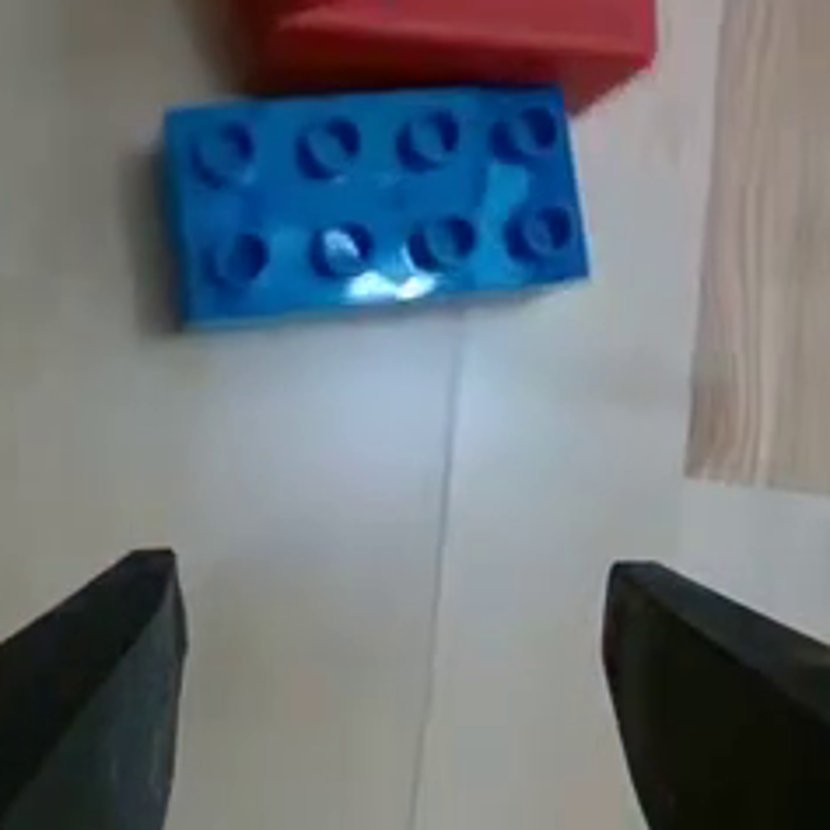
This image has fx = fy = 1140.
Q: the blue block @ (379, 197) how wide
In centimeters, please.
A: Approximately 3.2 cm
